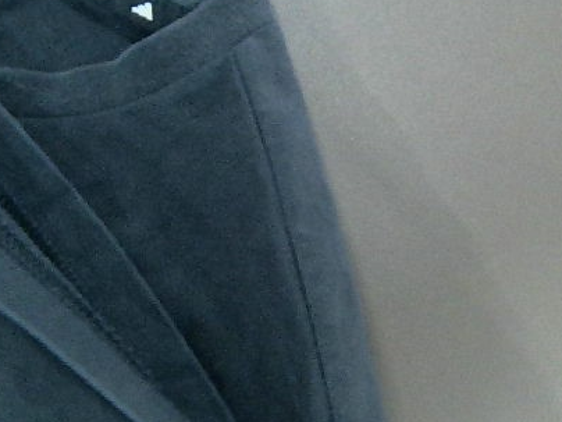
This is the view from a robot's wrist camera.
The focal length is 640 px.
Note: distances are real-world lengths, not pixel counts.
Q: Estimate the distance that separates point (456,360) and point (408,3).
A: 11 cm.
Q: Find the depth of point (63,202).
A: 20 cm.
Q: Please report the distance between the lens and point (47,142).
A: 20 cm.
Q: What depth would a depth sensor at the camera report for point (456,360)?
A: 19 cm.
